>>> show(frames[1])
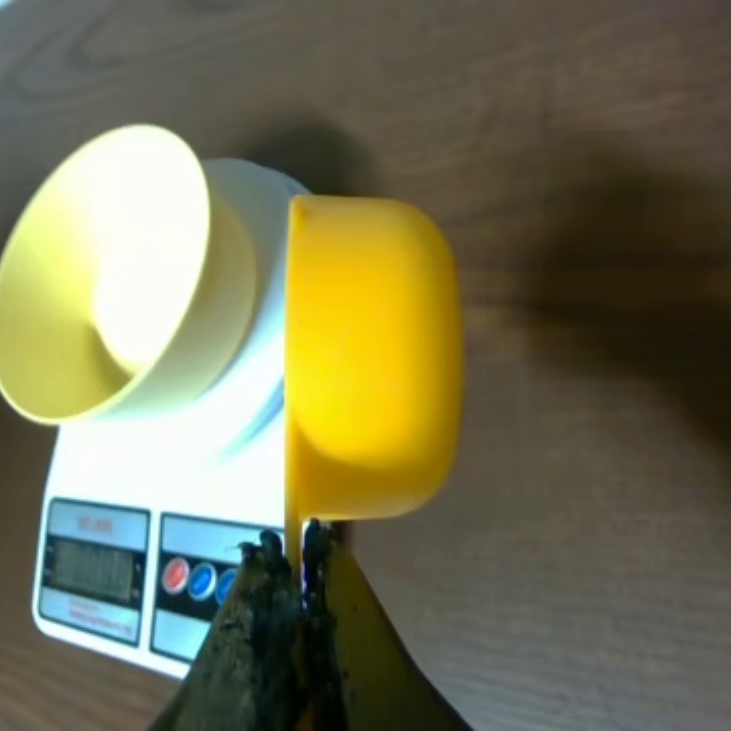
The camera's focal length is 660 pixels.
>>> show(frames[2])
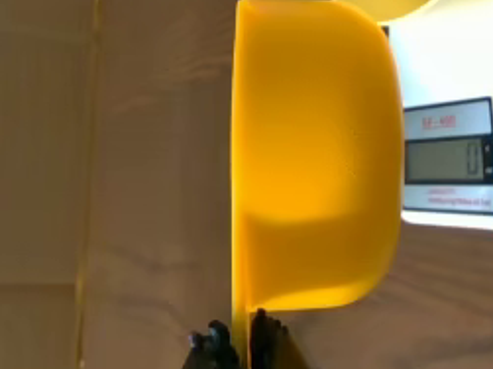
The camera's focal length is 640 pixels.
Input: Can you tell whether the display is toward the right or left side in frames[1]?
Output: left
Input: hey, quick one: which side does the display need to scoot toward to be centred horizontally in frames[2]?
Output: left
